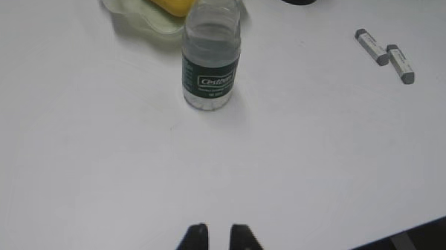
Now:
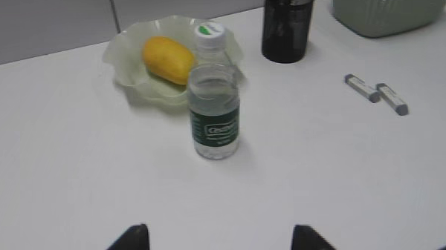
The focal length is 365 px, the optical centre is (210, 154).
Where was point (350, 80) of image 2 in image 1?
[361, 36]
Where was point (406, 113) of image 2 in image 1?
[412, 82]
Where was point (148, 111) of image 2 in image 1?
[136, 43]
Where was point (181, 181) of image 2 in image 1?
[165, 131]
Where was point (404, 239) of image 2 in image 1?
[382, 221]
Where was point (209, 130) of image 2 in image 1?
[201, 81]
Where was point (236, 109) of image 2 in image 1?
[234, 61]
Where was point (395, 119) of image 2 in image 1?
[399, 88]
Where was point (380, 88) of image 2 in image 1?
[391, 50]
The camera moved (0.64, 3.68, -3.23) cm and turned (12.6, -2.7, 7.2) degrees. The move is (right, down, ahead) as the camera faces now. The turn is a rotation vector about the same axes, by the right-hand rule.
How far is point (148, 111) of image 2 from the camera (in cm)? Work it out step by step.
Same point in image 1: (136, 43)
Lens distortion: small
Without the rotation = (136, 43) rotated by (-12.6, 2.7, -7.2) degrees = (148, 135)
Parallax in y = 135 - 111 = 24 px
Pixels from centre = 135 - 154 = -19 px
Depth = (focal length * move down - pixels from centre * move ahead) / parallax = (365 * 3.68 - (-19) * (-3.23)) / 24 = (1343.2 - 61.37) / 24 = 1281.83 / 24 = 53.4 cm
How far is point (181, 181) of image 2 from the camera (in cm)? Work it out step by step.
Same point in image 1: (165, 131)
Lens distortion: small
Without the rotation = (165, 131) rotated by (-12.6, 2.7, -7.2) degrees = (185, 216)
Parallax in y = 216 - 181 = 35 px
Pixels from centre = 216 - 154 = 62 px
Depth = (focal length * move down - pixels from centre * move ahead) / parallax = (365 * 3.68 - 62 * (-3.23)) / 35 = (1343.2 - (-200.26)) / 35 = 1543.46 / 35 = 44.1 cm
